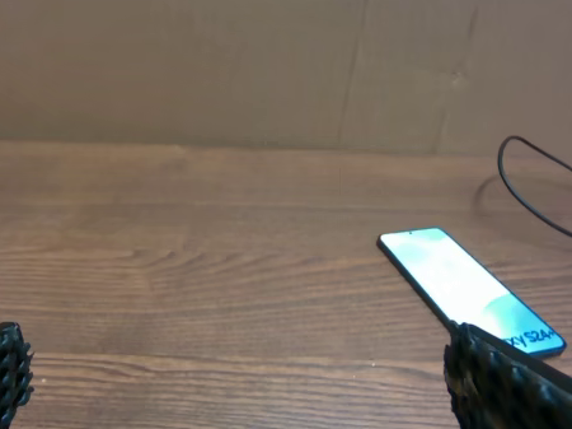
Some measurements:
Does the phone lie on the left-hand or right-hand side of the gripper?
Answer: Right
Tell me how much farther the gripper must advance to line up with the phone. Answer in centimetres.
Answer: 21.5 centimetres
